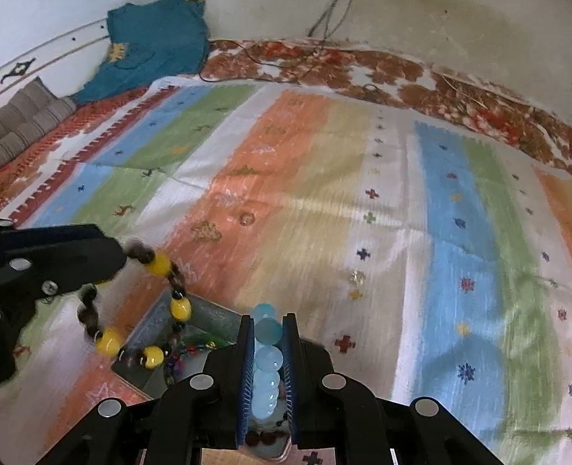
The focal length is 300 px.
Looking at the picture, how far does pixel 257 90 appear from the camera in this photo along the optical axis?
2.189 feet

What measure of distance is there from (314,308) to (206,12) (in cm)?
115.2

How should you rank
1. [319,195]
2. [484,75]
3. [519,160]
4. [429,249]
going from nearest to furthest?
[429,249], [319,195], [519,160], [484,75]

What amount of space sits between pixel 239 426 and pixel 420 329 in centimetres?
26.4

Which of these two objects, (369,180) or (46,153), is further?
(46,153)

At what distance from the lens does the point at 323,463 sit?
182mm

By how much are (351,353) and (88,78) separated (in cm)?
118.7

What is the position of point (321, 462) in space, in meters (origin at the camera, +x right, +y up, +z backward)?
(0.030, -0.180, -0.182)

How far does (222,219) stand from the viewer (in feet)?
1.240

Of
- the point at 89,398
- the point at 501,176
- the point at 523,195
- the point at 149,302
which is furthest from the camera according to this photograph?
the point at 501,176

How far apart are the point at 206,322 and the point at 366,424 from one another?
211 millimetres

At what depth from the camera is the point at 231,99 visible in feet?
2.073

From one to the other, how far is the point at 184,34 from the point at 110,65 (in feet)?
0.891

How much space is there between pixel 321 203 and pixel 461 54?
81.2cm

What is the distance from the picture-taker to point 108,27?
0.821 meters

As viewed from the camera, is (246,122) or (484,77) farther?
(484,77)

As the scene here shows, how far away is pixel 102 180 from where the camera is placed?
432 mm

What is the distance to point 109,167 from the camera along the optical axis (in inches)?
18.03

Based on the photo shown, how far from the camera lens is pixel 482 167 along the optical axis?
19.98 inches

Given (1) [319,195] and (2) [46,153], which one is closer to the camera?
(1) [319,195]

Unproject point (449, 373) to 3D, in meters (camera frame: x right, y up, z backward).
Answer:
(0.163, -0.135, -0.239)

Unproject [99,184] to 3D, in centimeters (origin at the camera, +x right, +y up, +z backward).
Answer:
(-30.8, 8.5, -42.4)

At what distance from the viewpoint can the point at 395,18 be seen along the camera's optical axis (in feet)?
2.363
